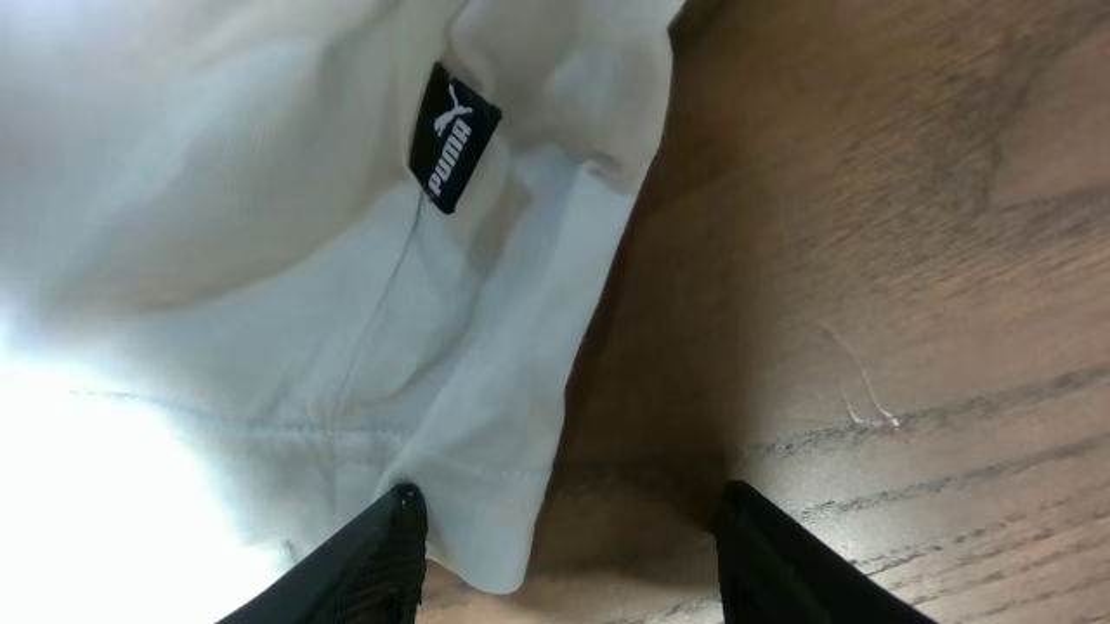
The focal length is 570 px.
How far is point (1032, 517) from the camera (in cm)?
9.1
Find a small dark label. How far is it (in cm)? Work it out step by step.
Pixel: (457, 122)
Endpoints: (421, 184), (469, 88)
Size in pixels = sqrt((469 - 421)^2 + (184 - 88)^2) = 107 px
True size ≈ 1.5 cm
Depth = focal length * true size / size in pixels = 570 * 1.5 / 107 = 8.0 cm
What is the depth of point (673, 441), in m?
0.095
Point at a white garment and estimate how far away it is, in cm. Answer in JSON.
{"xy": [290, 340], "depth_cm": 9.1}
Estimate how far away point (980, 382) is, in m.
0.088
